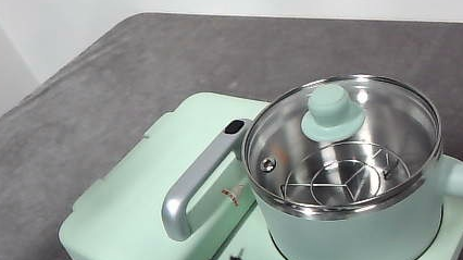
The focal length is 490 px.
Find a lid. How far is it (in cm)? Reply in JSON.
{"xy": [345, 144], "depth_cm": 39.5}
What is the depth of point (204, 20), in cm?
98.2
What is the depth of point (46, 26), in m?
1.393
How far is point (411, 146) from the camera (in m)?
0.396
